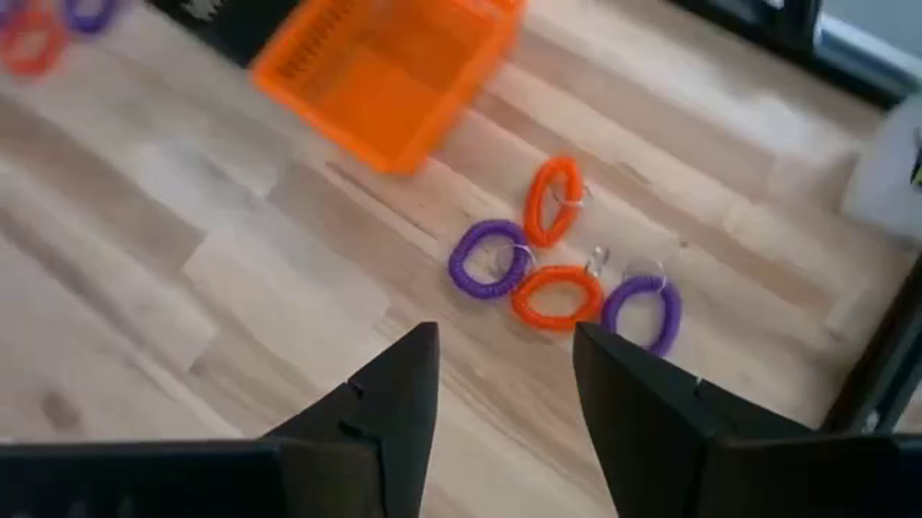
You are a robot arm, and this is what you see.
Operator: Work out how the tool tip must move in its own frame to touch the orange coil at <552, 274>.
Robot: Right: 42mm; down: 58mm; forward: 183mm.
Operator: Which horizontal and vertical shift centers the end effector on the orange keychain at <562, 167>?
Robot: Right: 51mm; up: 5mm.
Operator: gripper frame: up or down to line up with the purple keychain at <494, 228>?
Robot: Down.
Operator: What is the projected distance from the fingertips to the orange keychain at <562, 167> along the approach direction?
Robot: Approx. 219mm.
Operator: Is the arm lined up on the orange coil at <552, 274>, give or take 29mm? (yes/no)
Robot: No.
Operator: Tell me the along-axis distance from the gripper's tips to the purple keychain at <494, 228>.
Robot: Approx. 200mm.
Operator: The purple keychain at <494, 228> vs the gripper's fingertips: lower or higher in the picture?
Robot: Higher.
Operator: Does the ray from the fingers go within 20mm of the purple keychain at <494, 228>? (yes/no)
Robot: No.
